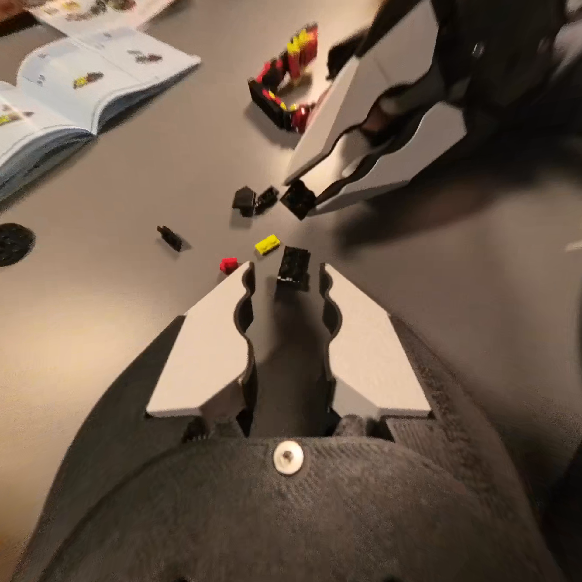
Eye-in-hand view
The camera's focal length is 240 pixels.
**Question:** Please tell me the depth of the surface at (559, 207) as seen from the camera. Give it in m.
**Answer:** 0.198 m

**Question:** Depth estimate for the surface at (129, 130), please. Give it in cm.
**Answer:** 21.1 cm

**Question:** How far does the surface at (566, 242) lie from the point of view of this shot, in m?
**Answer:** 0.186 m

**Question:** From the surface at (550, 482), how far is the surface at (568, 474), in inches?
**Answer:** 0.7 in

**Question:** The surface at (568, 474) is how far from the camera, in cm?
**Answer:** 13.5 cm

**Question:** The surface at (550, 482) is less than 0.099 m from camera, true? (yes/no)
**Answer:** no

